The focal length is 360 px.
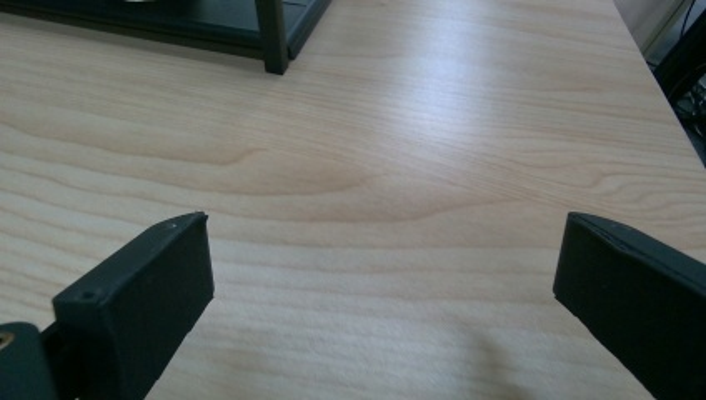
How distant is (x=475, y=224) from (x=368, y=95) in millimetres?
86

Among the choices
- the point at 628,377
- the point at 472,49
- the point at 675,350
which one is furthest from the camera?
the point at 472,49

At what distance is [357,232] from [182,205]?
0.07 meters

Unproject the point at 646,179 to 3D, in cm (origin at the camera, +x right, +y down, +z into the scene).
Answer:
(13.1, -1.0, 15.9)

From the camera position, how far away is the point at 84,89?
0.17m

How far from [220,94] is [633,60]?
0.804ft

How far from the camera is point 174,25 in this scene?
0.19m

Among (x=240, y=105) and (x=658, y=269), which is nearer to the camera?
(x=658, y=269)

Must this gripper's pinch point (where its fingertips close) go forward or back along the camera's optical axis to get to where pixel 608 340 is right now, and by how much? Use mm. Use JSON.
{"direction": "back", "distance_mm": 35}

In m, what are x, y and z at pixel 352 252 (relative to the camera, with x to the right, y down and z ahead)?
(0.000, 0.018, 0.128)

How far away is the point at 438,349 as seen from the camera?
0.358 feet

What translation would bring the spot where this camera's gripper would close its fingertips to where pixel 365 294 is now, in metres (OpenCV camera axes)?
(-0.004, 0.022, 0.006)

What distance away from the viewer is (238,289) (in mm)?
117

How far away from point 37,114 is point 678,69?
1.44 metres

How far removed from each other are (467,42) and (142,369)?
0.759 ft

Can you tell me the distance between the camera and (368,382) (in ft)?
0.34

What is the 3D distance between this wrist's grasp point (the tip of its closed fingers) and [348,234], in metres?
0.02

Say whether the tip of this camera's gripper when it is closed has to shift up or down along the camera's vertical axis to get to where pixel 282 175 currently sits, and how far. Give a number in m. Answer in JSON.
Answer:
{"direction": "up", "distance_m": 0.018}

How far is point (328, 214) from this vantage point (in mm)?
137

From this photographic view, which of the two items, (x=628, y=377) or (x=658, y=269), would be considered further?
(x=628, y=377)

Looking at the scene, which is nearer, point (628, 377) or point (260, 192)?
point (628, 377)

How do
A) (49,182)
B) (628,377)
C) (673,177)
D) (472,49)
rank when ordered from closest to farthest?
(628,377)
(49,182)
(673,177)
(472,49)

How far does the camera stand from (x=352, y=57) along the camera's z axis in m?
0.20

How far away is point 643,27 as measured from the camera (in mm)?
1482

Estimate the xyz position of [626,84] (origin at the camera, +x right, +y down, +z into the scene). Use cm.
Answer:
(15.7, -6.7, 20.5)

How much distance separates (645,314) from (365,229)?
8.4 cm

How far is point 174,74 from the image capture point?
18.6 centimetres
